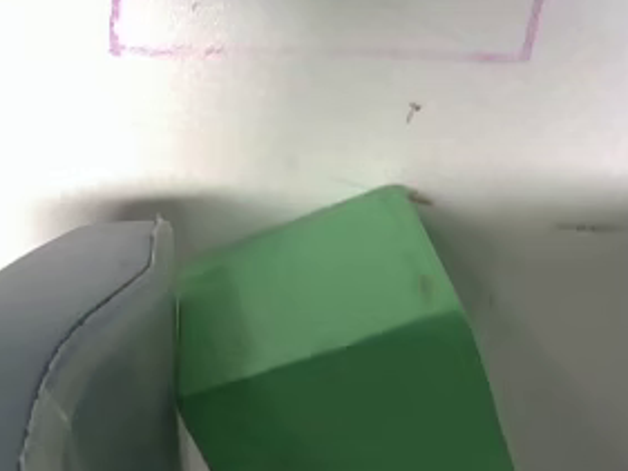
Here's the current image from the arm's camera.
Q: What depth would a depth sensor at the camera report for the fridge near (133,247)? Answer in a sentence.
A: I don't see any fridge in this image.
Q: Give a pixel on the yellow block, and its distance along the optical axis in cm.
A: There isn't a yellow block in this view.
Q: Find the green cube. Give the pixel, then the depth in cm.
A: (349,387), 12.1 cm
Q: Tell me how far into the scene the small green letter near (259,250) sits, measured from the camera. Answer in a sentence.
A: I can't answer that: there isn't a small green letter in the photo.
